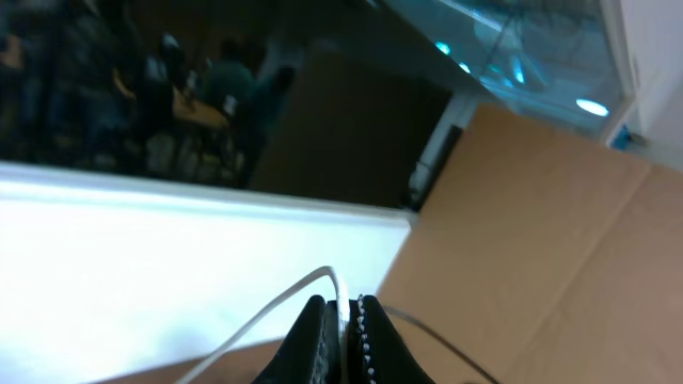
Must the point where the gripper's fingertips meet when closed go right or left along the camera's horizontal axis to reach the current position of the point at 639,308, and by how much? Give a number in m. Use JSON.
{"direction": "right", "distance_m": 0.589}

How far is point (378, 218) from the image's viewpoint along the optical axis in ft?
3.050

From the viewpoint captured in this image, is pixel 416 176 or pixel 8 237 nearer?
pixel 8 237

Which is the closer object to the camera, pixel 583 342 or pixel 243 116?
pixel 243 116

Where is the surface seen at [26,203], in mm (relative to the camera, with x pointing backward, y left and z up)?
(-422, 391, -13)

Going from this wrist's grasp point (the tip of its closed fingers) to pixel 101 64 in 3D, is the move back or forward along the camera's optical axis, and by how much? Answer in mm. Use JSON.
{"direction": "forward", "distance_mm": 360}

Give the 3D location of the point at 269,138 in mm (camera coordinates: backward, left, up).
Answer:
(-676, 145, 106)

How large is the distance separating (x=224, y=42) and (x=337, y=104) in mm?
274

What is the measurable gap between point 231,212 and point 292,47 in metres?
0.317

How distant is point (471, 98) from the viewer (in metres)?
1.089

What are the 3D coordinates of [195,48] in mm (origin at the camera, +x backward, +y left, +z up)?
(-520, 224, 217)

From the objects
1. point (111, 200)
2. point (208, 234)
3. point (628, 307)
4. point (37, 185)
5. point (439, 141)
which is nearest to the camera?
point (37, 185)

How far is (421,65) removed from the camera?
2.860 feet

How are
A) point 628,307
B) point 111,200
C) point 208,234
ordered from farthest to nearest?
point 628,307
point 208,234
point 111,200

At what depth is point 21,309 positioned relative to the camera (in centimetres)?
47.3

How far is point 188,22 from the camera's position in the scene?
1.635 feet

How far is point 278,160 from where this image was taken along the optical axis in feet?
2.338

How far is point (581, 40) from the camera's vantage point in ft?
4.845

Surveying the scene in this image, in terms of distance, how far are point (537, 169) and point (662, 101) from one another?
2.553 metres

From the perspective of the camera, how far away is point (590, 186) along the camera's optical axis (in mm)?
756

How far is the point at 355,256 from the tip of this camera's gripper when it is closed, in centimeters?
85.7

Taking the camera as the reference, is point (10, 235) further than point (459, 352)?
No

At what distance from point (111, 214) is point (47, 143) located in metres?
0.120

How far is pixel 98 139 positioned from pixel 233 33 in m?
0.253

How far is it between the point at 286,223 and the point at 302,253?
0.360 feet

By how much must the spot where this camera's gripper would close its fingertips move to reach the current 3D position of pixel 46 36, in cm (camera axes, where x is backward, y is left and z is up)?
(-31.4, 35.4, 21.9)

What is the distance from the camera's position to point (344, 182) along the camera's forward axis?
0.878 meters
